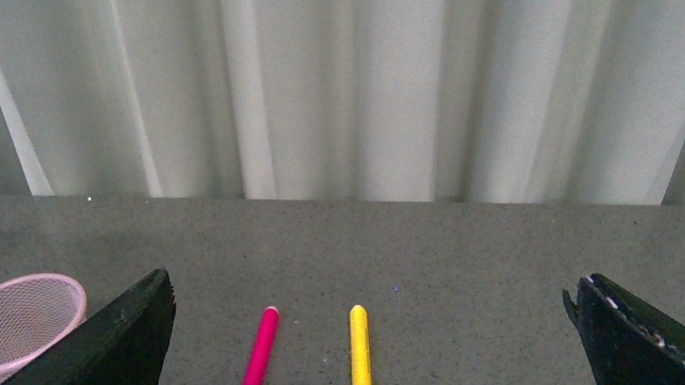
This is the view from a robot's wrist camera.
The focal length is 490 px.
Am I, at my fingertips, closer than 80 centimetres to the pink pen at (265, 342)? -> yes
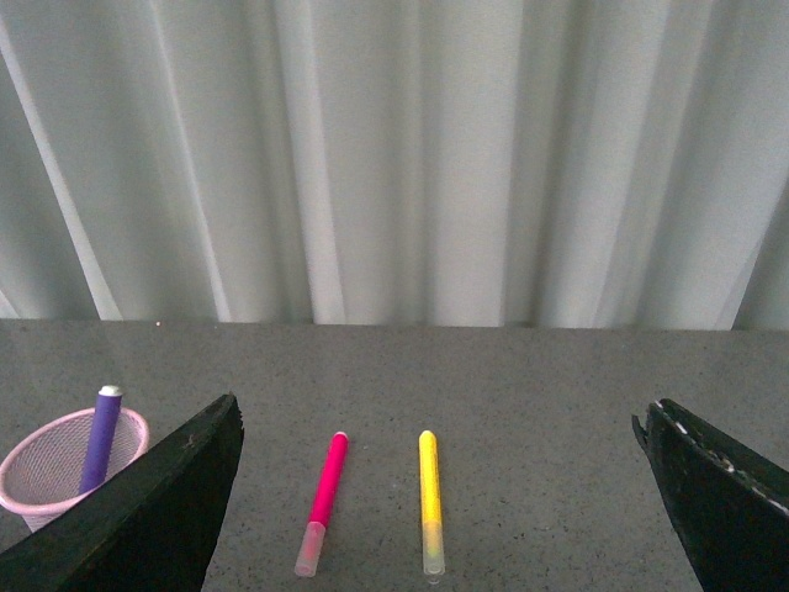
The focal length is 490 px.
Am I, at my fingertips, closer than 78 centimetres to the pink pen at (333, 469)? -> yes
